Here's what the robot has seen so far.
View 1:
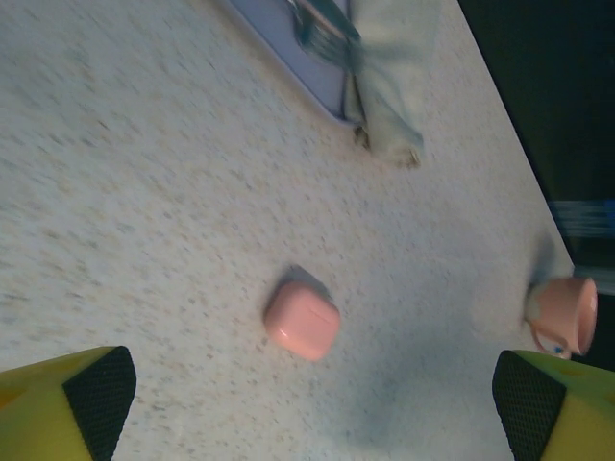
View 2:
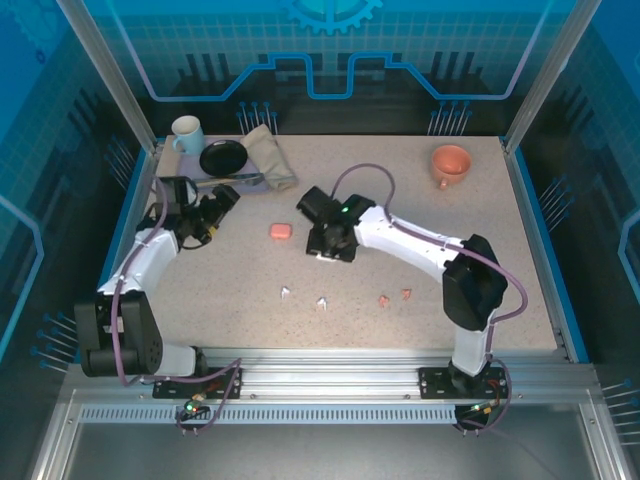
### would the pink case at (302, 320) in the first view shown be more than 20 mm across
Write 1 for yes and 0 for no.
1

